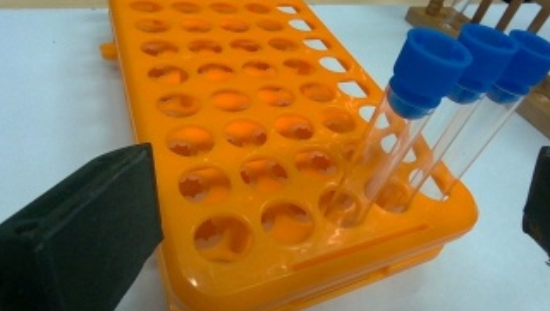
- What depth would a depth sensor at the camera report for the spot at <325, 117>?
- roughly 0.175 m
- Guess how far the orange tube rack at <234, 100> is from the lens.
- roughly 0.176 m
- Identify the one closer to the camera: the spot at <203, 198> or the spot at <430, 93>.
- the spot at <430, 93>
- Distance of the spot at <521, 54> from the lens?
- roughly 0.103 m
